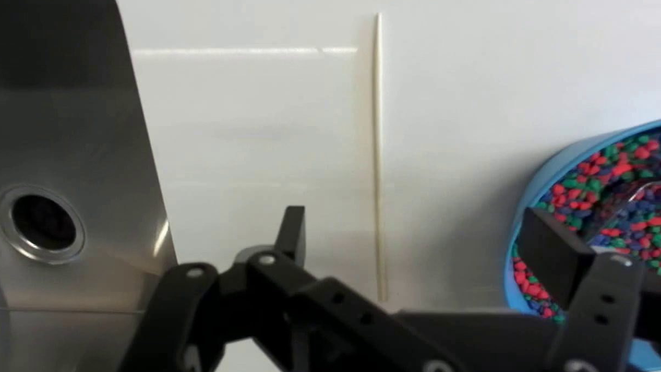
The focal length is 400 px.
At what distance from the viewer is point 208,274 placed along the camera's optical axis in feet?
0.356

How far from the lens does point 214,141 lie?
0.283 m

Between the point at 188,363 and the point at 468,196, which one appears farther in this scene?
the point at 468,196

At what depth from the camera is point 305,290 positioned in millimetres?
94

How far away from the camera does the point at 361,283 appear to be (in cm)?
32.3

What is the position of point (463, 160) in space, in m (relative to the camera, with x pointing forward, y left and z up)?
(0.273, -0.091, 0.018)

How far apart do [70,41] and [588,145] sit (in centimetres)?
47.1

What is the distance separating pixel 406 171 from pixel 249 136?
0.112 metres

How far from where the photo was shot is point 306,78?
0.259 m

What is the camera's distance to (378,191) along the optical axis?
0.943ft

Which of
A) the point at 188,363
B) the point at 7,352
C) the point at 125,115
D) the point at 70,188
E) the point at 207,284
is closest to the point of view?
the point at 188,363

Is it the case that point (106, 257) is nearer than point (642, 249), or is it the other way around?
point (642, 249)

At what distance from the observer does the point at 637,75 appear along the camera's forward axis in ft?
0.793

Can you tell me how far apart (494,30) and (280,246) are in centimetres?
19.5

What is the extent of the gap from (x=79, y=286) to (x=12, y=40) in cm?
32.5

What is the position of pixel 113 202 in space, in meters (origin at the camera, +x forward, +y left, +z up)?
(0.497, 0.268, -0.020)

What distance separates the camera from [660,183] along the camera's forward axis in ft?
0.762
